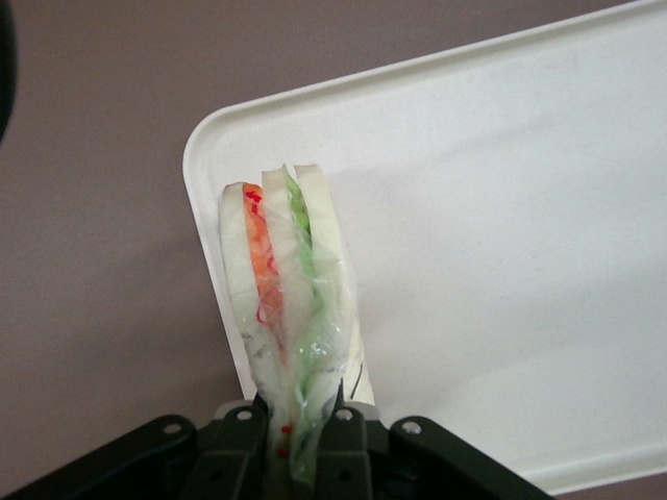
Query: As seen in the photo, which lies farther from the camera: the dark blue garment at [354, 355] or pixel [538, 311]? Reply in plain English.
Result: I don't see any dark blue garment in this image.
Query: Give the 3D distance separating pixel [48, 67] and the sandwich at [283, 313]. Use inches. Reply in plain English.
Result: Just about 9.0 inches.
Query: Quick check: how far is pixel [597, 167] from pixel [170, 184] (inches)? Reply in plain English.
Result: They're about 9.9 inches apart.
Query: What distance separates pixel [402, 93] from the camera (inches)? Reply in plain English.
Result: 9.1 inches.
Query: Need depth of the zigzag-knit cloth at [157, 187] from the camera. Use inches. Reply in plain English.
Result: I can't tell, because I don't see any zigzag-knit cloth.
